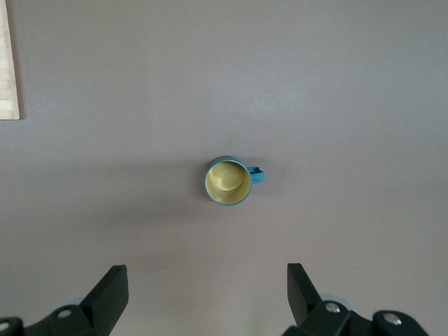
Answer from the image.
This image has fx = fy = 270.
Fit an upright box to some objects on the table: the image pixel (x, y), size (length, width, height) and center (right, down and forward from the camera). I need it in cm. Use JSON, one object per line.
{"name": "blue mug", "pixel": [228, 181], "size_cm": [9.5, 9.1, 7.7], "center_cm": [1.1, 2.4, 52.0]}

